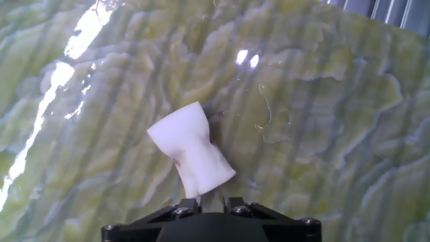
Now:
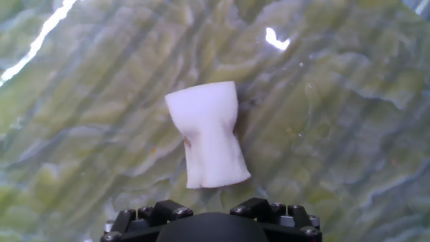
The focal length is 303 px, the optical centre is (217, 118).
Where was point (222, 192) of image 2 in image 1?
[219, 194]
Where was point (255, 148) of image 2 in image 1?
[235, 150]
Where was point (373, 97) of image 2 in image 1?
[315, 78]
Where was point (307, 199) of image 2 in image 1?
[290, 177]
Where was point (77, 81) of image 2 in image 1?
[75, 143]
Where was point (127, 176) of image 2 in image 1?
[137, 208]
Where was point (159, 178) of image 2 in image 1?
[164, 200]
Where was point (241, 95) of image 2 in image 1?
[209, 110]
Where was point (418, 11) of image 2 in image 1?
[328, 2]
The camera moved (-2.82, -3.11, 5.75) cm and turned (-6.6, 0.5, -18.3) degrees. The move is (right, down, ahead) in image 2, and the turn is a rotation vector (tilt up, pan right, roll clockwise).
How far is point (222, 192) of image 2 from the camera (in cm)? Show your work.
Match in image 1: (219, 194)
Lens distortion: small
With the camera's turn undone = (219, 194) rotated by (6.6, -0.5, 18.3) degrees = (198, 155)
Disparity in y = 155 − 192 = -37 px
Pixels from centre = 155 − 118 = 37 px
Depth = (focal length × move down − pixels from centre × move ahead) / disparity = (303 × (-3.11) − 37 × 5.75) / (-37) = (-942.33 − 212.75) / (-37) = -1155.08 / (-37) = 31.2 cm
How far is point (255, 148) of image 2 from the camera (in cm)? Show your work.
Match in image 1: (235, 150)
Lens distortion: small
With the camera's turn undone = (235, 150) rotated by (6.6, -0.5, 18.3) degrees = (227, 119)
Disparity in y = 119 − 148 = -29 px
Pixels from centre = 119 − 118 = 1 px
Depth = (focal length × move down − pixels from centre × move ahead) / disparity = (303 × (-3.11) − 1 × 5.75) / (-29) = (-942.33 − 5.75) / (-29) = -948.08 / (-29) = 32.7 cm
